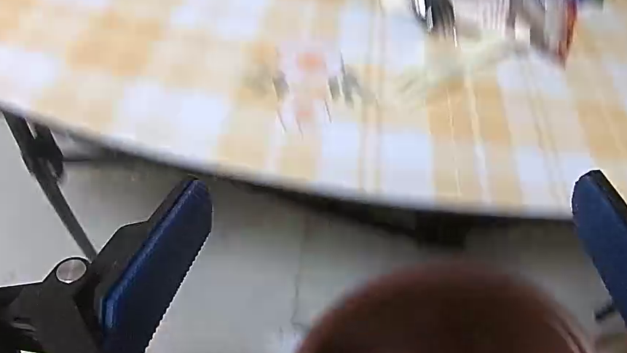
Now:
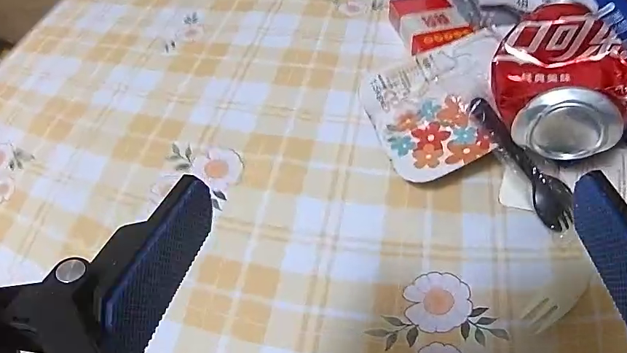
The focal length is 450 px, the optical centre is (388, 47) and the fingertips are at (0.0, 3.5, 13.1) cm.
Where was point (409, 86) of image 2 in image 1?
out of view
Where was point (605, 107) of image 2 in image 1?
out of view
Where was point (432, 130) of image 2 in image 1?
out of view
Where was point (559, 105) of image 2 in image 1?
out of view
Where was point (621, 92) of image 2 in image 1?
out of view
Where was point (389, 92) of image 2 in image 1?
out of view
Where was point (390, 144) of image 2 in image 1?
out of view
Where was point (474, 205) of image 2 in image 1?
[356, 6]
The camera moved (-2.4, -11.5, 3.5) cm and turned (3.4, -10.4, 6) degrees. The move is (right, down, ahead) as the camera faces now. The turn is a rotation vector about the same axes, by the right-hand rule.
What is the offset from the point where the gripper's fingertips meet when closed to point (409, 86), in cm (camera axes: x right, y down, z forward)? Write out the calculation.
Match in image 1: out of view, so can't triangulate
Depth ≈ 33.3 cm
Right of the camera = (x - centre x) · depth / focal length = (409 - 388) · 33.3 / 450 = 1.6 cm
Down from the camera = (y - centre y) · depth / focal length = (86 - 47) · 33.3 / 450 = 2.9 cm
Offset = (right, down, depth) - fingertips = (1.6, 2.9, 33.3) - (0.0, 3.5, 13.1) = (1.6, -0.6, 20.2) cm
Would closing now pinch that exact spot? no
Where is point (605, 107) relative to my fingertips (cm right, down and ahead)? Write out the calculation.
Match in image 1: out of view, so can't triangulate
Depth ≈ 22.4 cm
Right of the camera ≈ 11.9 cm
Down from the camera ≈ 3.3 cm
Offset = (right, down, depth) - fingertips = (11.9, 3.3, 22.4) - (0.0, 3.5, 13.1) = (11.9, -0.2, 9.3) cm
Would closing now pinch that exact spot? no
